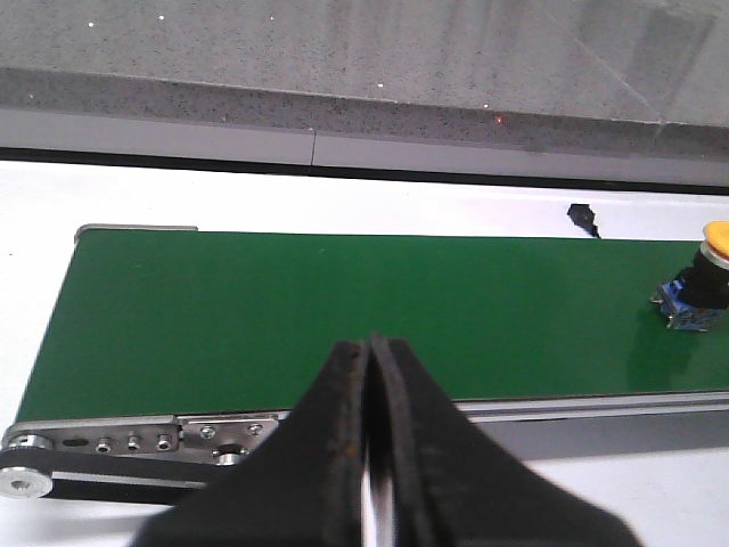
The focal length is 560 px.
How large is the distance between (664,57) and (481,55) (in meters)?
0.30

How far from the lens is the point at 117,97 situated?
518 mm

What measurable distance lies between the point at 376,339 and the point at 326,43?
0.58 metres

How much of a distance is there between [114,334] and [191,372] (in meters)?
0.05

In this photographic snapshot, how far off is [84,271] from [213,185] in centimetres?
22.3

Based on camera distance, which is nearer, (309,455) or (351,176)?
(309,455)

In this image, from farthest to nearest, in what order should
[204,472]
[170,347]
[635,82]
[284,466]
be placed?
[635,82]
[170,347]
[204,472]
[284,466]

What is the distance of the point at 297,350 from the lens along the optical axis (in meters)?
0.33

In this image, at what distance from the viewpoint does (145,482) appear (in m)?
0.28

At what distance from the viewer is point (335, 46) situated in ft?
2.09

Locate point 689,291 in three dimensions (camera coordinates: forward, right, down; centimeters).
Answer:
(38.2, 22.0, 2.9)

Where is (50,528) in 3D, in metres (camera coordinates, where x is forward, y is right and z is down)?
(0.304, -0.170, 0.151)

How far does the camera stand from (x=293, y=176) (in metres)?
0.60

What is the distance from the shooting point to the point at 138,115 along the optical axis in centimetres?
53.4

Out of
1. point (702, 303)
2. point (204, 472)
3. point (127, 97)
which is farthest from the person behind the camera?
point (127, 97)

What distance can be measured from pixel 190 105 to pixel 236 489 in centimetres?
51.8

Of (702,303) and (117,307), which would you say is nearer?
(117,307)

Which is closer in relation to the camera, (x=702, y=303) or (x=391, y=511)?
(x=391, y=511)

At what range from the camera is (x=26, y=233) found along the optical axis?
0.47 m

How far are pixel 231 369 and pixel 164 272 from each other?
0.299ft

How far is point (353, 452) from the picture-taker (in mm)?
72

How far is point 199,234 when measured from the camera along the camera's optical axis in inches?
15.75

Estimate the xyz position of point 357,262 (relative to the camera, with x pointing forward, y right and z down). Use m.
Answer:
(0.403, -0.006, 0.010)
